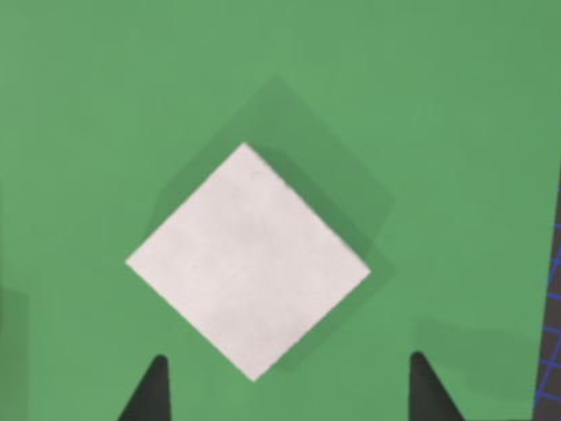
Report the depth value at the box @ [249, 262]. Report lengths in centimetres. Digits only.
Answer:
24.5
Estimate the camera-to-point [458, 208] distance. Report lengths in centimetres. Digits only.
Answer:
26.5
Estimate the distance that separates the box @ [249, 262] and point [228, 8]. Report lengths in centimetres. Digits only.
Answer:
12.3
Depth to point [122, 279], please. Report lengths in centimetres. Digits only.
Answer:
26.9
